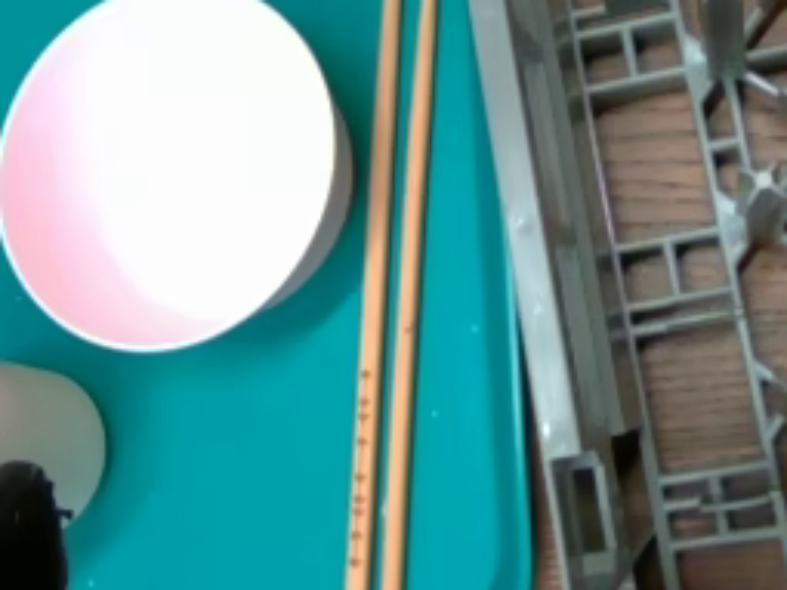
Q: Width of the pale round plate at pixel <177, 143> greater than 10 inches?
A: No.
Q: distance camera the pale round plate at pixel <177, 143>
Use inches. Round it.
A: Roughly 14 inches.
